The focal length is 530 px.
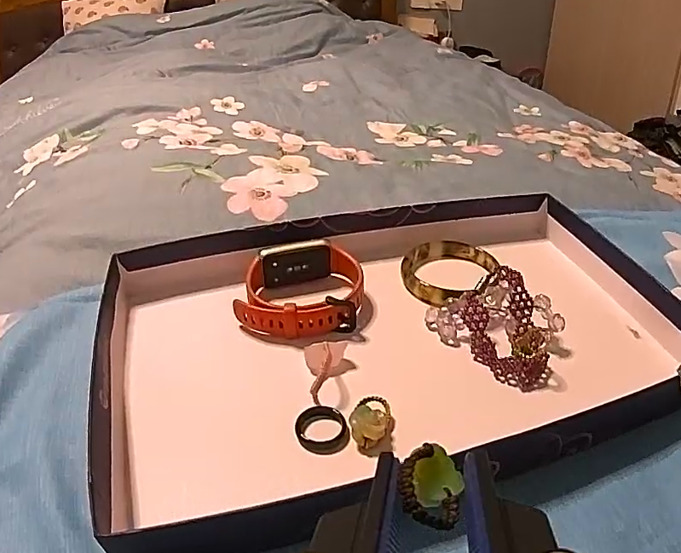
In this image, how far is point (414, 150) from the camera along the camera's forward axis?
769 millimetres

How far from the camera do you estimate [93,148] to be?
2.092 feet

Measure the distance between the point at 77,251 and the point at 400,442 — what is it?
0.384 m

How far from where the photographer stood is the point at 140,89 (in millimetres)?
917

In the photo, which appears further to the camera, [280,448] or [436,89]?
[436,89]

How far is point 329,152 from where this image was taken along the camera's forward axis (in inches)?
27.25

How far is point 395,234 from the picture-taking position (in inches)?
13.20

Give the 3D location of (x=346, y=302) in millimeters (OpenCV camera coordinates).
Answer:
(3, 13, 267)

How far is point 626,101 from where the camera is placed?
1938 mm

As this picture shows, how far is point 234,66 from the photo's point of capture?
127.4 centimetres

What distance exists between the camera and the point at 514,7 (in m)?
2.256

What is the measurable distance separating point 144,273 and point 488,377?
0.670 feet

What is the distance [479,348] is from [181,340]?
0.157 meters

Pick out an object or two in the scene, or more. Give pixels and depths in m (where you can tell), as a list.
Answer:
- black ring [322,427]
- gold bangle [450,275]
- green-stone beaded ring [435,484]
- floral duvet [254,124]: 0.800 m
- purple beaded bracelet [505,337]
- pink flower ring [328,365]

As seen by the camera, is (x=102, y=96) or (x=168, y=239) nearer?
(x=168, y=239)

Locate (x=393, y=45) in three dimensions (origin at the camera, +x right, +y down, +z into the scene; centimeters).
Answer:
(14.2, -73.2, 154.3)

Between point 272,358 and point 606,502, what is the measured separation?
0.171 meters

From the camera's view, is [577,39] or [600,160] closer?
[600,160]
